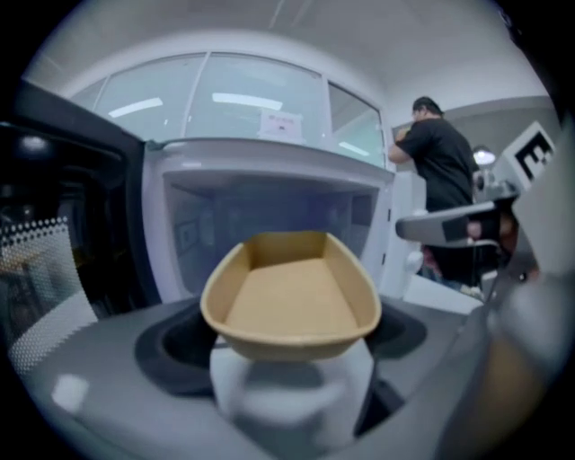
- Work out how far point (263, 112) is from the camera's viewpoint. I need it in millimetres. Roughly is fine. Digits only.
= 786
- Determine whether point (205, 171) is located at a distance greater than 70 mm from the camera. Reply YES or NO.
= YES
- From the camera, how far is point (374, 228), in millimetres? Roughly is fine. Digits only.
= 203
- Estimate the distance between the camera and point (196, 163). I need it in millimetres. Roughly is fine. Digits only.
= 104
- Find the distance between point (358, 130) and the camera. I need it in millimetres. Roughly is fine. Digits only.
= 1459
